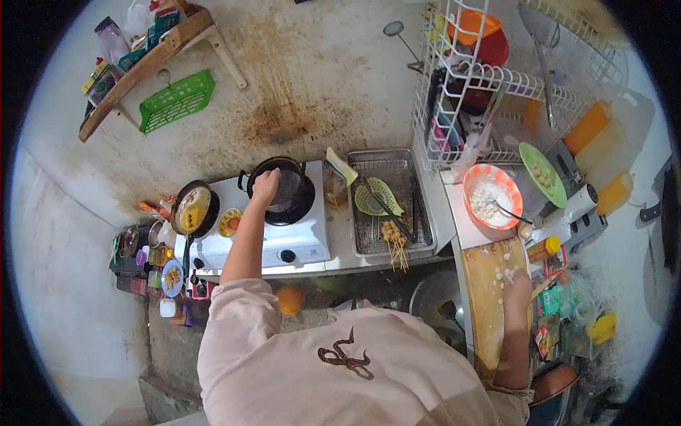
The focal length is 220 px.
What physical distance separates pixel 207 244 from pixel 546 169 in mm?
1192

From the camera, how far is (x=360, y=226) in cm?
77.5

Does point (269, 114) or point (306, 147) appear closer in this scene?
point (269, 114)

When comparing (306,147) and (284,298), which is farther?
(284,298)

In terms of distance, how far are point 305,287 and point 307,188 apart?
0.741m

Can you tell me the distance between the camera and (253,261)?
1.253ft

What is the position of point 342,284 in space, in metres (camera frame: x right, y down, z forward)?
(-0.020, 0.398, 1.292)

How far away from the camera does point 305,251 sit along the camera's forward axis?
0.726 m

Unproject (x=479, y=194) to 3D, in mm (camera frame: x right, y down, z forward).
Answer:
(370, -67, 518)

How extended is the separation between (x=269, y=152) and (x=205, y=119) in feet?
0.979

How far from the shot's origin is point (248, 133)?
2.297ft

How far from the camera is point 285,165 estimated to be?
799 millimetres

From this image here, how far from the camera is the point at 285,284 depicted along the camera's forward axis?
126.4cm

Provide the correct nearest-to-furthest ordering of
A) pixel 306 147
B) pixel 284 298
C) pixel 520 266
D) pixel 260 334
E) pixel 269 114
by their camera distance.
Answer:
pixel 260 334 → pixel 520 266 → pixel 269 114 → pixel 306 147 → pixel 284 298

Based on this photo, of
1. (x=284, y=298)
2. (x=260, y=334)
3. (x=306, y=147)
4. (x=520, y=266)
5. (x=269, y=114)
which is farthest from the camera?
(x=284, y=298)

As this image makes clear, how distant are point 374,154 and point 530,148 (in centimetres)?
62.0

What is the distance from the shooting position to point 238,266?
35.9cm

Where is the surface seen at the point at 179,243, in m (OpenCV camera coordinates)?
(-0.723, 0.108, 0.741)

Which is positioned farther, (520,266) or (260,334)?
(520,266)

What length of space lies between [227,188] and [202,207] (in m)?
0.155

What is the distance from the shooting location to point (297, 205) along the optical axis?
0.749 m

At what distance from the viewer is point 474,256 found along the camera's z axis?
45.5 centimetres

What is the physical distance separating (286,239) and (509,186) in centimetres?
71.2
